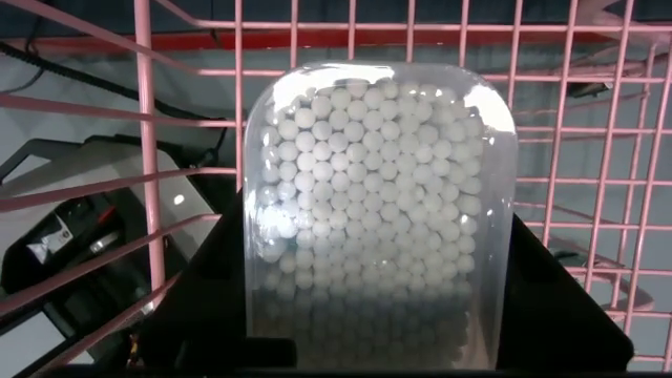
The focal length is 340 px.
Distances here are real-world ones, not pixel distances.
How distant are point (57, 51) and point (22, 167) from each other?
0.27 meters

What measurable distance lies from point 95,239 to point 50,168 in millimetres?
145

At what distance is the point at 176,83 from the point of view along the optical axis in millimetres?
767

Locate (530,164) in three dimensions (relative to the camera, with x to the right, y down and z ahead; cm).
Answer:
(42.9, -5.7, 73.2)

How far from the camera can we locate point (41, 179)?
0.59 metres

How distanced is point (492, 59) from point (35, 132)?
1027 millimetres

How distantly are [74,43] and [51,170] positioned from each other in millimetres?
291

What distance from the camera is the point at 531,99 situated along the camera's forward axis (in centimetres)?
69.9

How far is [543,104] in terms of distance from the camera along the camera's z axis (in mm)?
703

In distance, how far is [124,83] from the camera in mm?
751

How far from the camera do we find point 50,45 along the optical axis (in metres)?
0.71

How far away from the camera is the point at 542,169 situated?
735 millimetres

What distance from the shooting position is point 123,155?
55.8 cm

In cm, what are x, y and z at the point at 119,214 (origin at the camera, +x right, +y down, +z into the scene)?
(-38.5, 4.4, 61.5)

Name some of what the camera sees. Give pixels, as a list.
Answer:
- jar [378,221]
